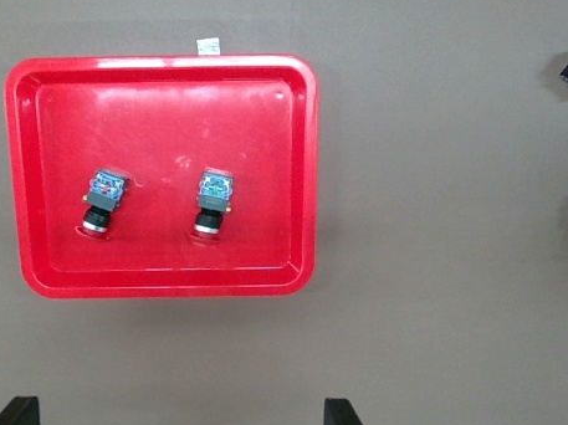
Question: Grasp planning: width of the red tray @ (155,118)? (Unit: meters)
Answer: 0.330 m

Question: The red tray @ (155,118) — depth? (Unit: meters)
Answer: 0.537 m

